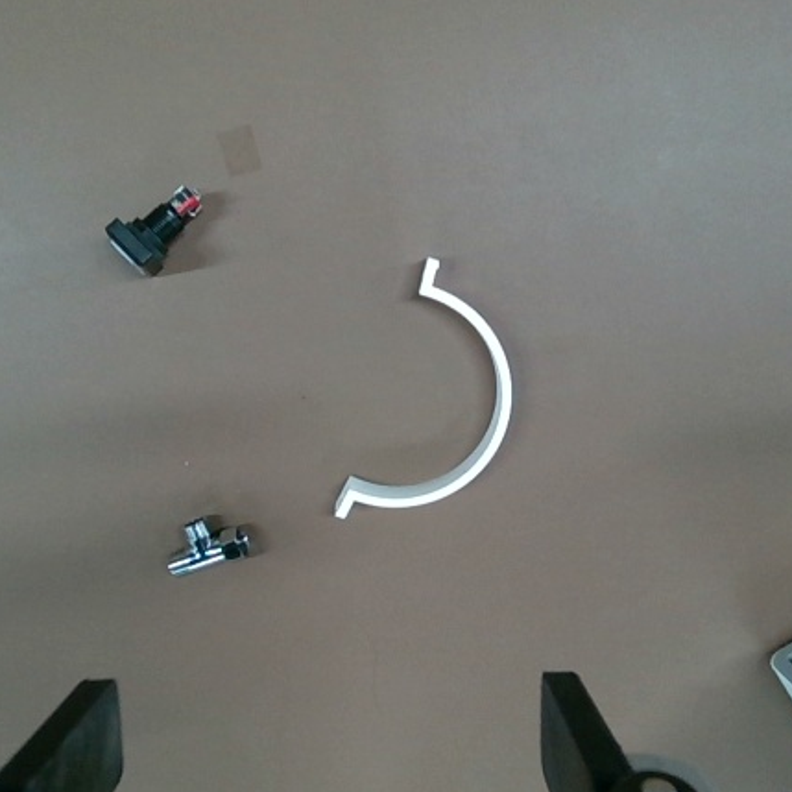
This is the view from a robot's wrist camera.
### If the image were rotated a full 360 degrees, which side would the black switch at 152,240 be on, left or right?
left

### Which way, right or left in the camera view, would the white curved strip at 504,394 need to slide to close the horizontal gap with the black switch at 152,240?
left

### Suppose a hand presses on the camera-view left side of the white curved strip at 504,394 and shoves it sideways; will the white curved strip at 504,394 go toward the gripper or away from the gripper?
away from the gripper

